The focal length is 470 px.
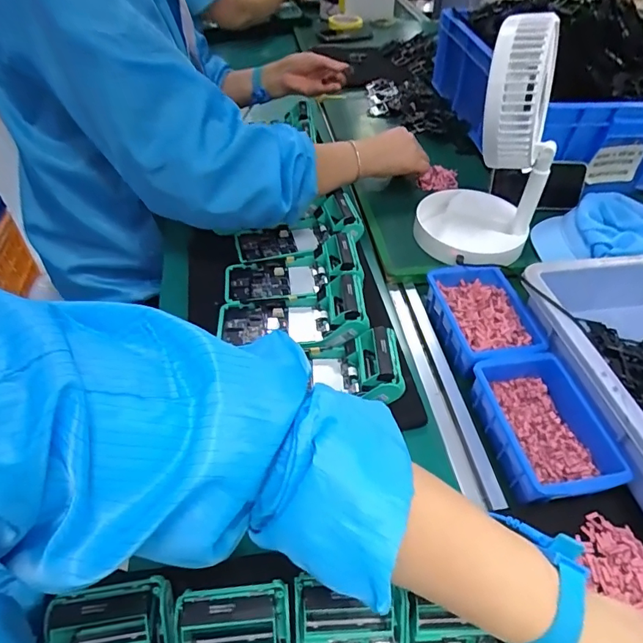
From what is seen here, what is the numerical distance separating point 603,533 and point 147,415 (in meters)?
0.41

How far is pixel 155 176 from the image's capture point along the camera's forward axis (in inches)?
20.77

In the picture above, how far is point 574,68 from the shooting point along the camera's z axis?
71.5 centimetres

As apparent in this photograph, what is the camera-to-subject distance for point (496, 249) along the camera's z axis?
2.053ft

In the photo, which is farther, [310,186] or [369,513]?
[310,186]

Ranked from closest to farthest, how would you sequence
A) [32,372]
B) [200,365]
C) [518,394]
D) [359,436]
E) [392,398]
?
1. [32,372]
2. [200,365]
3. [359,436]
4. [392,398]
5. [518,394]

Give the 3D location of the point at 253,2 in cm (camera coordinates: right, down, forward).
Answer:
(-14.6, -68.2, 99.7)

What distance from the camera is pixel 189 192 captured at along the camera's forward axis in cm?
52.9

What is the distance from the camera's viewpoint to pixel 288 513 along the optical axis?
250mm

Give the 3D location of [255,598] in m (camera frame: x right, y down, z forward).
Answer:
(-0.045, 0.187, 0.315)

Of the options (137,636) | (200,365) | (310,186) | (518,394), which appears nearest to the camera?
(200,365)

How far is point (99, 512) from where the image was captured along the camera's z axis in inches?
8.31

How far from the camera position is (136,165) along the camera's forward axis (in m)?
0.54

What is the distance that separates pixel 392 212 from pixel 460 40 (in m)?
0.42

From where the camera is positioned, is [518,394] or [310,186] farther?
[310,186]

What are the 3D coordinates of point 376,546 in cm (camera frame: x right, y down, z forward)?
(2.8, 11.3, 23.5)

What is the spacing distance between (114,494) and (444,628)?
24.1 cm

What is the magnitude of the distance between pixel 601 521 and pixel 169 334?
41.2 centimetres

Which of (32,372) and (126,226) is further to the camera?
(126,226)

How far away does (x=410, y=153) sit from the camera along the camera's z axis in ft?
2.36

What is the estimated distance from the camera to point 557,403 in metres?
0.51

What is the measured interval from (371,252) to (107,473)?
1.607 feet

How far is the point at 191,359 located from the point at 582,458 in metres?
0.40
